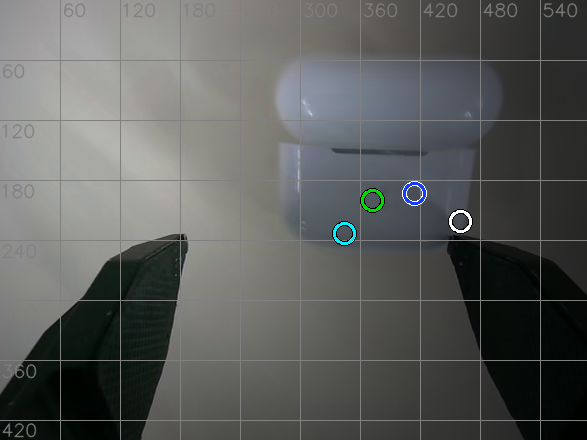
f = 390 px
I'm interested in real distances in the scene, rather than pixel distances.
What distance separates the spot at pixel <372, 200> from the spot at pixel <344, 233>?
1.2 centimetres
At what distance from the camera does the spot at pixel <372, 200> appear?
9.5 centimetres
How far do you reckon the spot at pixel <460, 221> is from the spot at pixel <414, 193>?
1.7 centimetres
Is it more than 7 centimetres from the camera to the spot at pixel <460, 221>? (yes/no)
yes
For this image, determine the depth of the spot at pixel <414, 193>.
9.5 centimetres
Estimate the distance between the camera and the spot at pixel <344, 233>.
10.1 centimetres
